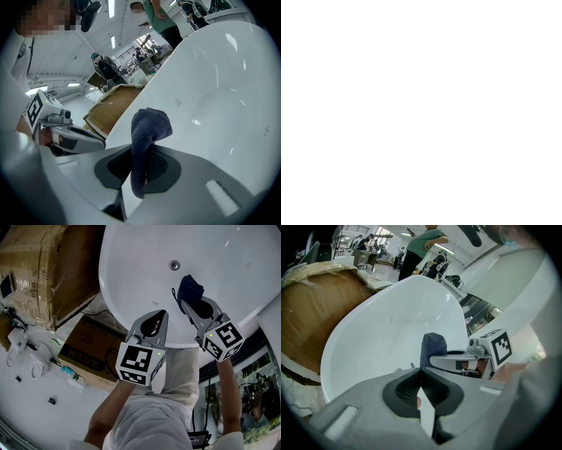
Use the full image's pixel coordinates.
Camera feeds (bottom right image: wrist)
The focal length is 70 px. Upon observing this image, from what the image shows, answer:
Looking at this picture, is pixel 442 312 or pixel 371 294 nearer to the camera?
pixel 371 294

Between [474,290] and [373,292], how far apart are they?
5.768ft

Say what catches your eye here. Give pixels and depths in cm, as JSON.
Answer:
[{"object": "blue cloth", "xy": [433, 350], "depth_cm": 15.6}]

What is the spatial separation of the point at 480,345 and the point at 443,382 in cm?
13.8

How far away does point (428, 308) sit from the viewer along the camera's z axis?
867mm

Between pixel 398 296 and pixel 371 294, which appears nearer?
pixel 371 294

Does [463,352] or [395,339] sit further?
[395,339]

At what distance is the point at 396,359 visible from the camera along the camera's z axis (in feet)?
1.756

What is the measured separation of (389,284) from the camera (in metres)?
0.421

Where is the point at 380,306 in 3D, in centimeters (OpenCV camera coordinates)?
(-19.8, -14.6, 27.2)

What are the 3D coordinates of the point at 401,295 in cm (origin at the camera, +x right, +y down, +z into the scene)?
(-15.4, -31.5, 44.4)

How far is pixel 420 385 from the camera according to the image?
9.9 cm

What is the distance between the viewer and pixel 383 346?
0.489m

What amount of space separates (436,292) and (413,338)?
0.696m

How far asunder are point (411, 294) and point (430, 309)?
33.3cm

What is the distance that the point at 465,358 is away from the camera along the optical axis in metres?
0.112

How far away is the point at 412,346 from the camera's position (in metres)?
0.674

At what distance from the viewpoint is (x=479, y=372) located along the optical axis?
115 mm
